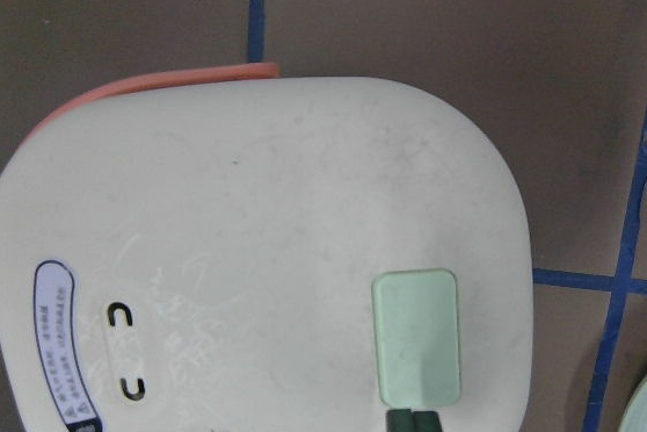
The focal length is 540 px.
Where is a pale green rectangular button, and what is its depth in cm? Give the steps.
Pixel: (414, 303)
Edges: (376, 341), (458, 337)
Apparent size = sqrt((458 - 376)^2 + (341 - 337)^2) = 82 px
Actual size: about 2.6 cm
Distance = focal length * actual size / apparent size = 540 * 2.6 / 82 = 17.1 cm
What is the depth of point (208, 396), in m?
0.173
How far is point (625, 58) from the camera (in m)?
0.314
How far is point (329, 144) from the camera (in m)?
0.157
